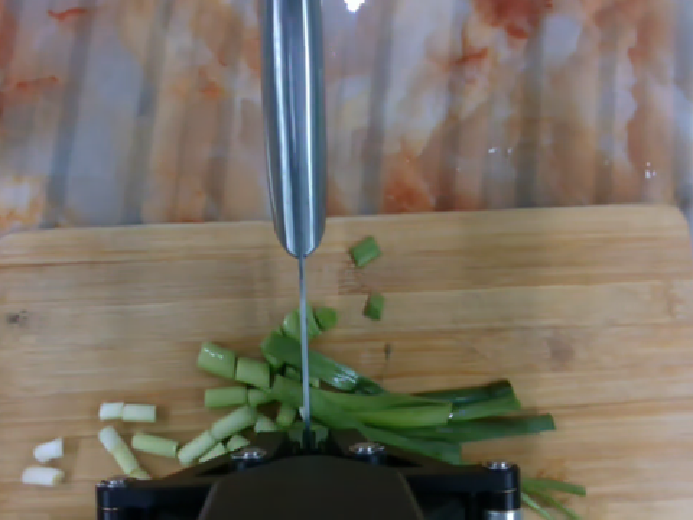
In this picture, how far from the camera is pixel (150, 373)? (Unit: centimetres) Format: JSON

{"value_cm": 30.4}

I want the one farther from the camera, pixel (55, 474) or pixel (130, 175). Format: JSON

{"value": "pixel (130, 175)"}

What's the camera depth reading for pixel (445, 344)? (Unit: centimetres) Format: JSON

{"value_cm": 31.3}

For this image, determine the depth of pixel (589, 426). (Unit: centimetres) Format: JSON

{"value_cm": 31.0}

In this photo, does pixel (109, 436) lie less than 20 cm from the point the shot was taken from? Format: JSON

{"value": false}

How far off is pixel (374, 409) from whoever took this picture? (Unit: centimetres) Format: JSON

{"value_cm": 28.9}

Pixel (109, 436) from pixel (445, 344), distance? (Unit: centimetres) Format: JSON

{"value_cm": 16.2}

